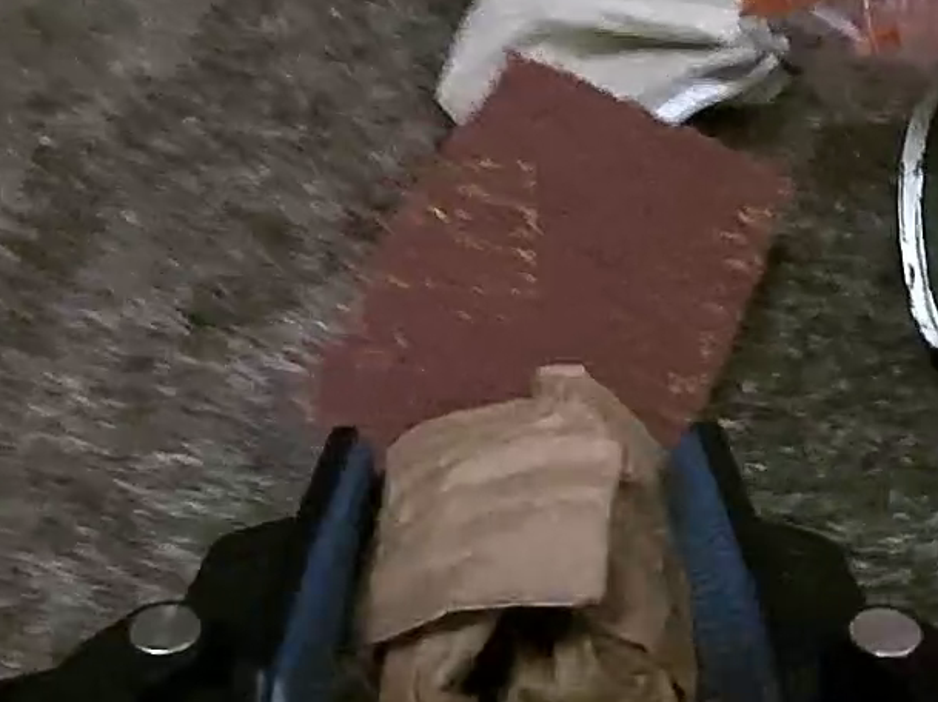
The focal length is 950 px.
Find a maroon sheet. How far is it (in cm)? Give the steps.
Position in the image: (569, 242)
Opposite edges: (385, 228), (722, 370)
Span in the image = sqrt((722 - 385)^2 + (370 - 228)^2) = 366 px
True span ≈ 6.4 cm
Depth = focal length * true span / span in the image = 950 * 6.4 / 366 = 16.6 cm
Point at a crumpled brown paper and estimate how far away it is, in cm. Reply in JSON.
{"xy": [507, 550], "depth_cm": 9.6}
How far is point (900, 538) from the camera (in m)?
0.147
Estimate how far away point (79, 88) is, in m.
0.257
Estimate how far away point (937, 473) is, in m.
0.156
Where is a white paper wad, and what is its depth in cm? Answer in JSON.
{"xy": [615, 19], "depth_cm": 22.9}
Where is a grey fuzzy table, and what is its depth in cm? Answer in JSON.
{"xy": [60, 196], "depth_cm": 22.2}
